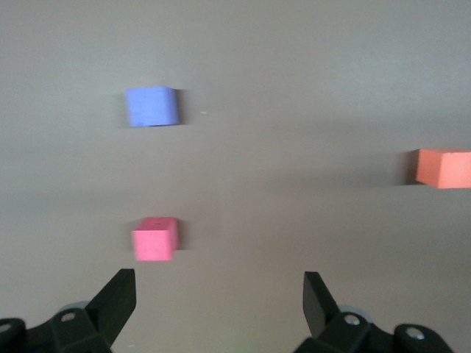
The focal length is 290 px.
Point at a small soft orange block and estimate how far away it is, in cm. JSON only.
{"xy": [444, 168], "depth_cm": 46.3}
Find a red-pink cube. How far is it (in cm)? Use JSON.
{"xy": [156, 234], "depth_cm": 49.8}
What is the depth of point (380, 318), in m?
0.602
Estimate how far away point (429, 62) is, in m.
0.477
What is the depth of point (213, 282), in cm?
58.5
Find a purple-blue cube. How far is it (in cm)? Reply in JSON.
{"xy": [151, 104], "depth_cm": 44.3}
